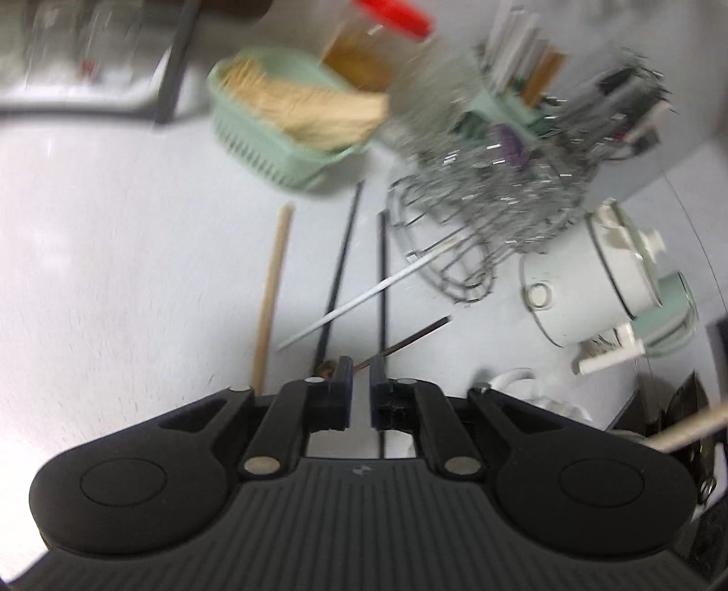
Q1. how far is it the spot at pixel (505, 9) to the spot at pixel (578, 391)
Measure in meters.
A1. 0.553 m.

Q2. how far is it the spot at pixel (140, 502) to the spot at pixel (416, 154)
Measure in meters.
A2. 0.349 m.

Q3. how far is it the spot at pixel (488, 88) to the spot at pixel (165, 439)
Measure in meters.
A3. 0.438 m.

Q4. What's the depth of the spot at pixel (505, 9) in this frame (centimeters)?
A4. 26.9 cm.

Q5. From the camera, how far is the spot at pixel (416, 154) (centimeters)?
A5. 32.9 cm.

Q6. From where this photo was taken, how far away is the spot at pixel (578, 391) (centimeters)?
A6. 45.2 cm.

